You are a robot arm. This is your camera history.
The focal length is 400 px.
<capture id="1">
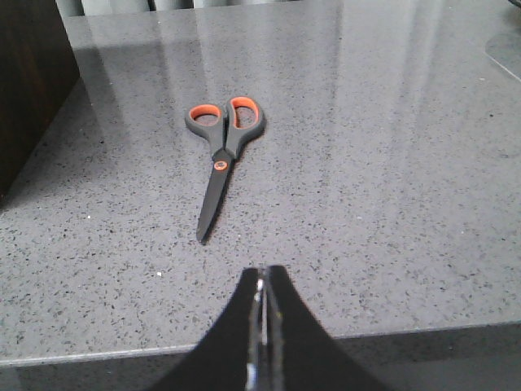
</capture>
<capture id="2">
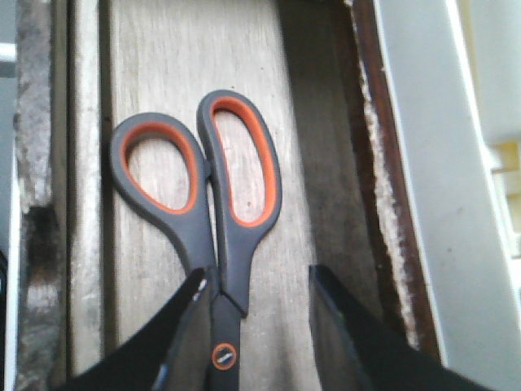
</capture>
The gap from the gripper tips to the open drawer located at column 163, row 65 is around 0.130 m.
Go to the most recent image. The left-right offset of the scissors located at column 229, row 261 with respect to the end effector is 0.015 m to the left.
